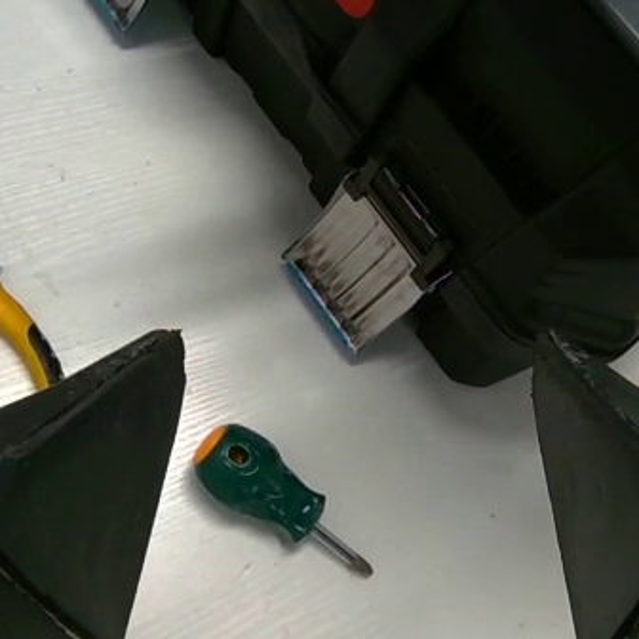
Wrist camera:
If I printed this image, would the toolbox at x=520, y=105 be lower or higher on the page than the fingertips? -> Higher.
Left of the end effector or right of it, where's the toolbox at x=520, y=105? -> Right.
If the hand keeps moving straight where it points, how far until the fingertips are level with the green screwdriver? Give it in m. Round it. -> 0.05 metres.
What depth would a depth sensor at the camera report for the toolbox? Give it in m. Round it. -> 0.27 metres.
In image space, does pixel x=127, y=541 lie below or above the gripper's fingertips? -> Below.
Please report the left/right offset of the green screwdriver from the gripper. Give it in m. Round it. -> 0.05 metres to the left.
